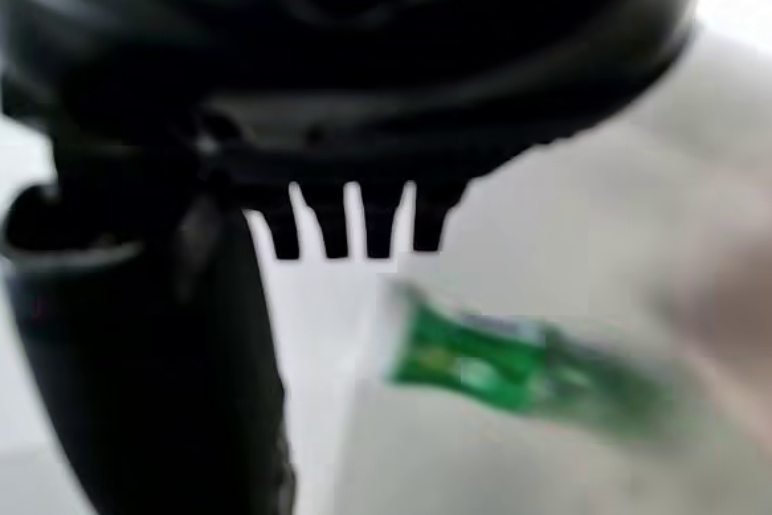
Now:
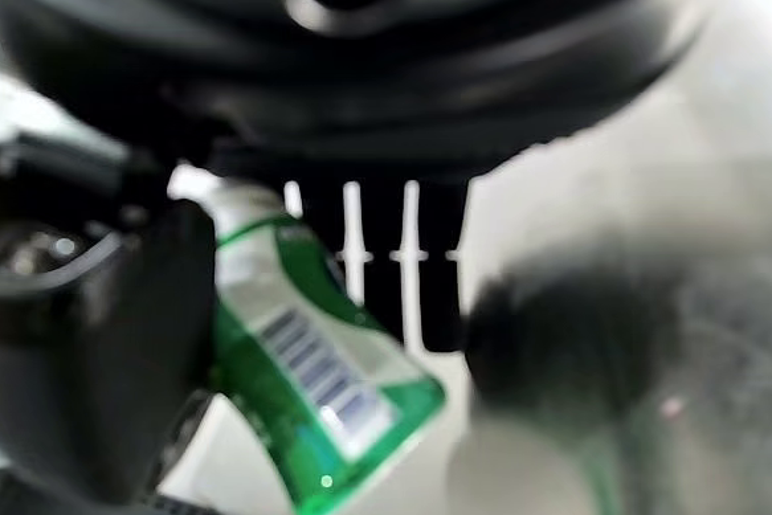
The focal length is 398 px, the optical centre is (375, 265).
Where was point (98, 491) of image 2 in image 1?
moved
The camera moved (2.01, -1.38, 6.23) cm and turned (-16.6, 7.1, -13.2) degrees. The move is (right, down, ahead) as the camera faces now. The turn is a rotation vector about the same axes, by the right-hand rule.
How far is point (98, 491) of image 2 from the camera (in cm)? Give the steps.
Match in image 1: it moved, so can't triangulate
Estimated depth ≈ 7.8 cm
